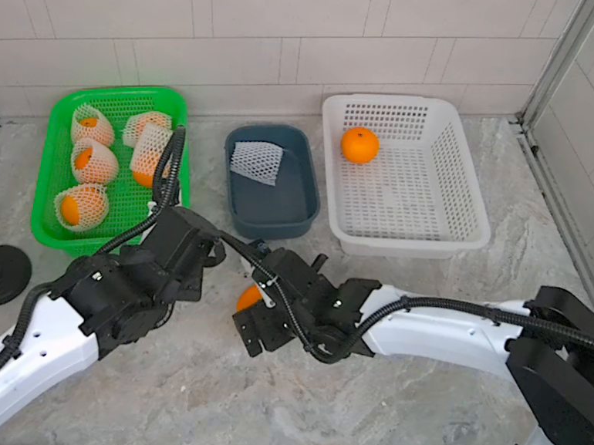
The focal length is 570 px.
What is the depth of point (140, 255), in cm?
56.8
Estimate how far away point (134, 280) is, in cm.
56.6
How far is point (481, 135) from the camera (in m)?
1.207
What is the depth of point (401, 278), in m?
0.986
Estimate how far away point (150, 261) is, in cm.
56.2
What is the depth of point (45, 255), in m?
1.004
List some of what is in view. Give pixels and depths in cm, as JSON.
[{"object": "orange front right", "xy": [359, 145], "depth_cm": 112.2}, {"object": "white foam net", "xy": [258, 160], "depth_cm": 108.8}]
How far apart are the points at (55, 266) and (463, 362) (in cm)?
69.4
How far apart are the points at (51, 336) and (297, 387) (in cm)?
50.1
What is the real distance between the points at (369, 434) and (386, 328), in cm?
32.2
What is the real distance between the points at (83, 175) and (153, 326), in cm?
55.8
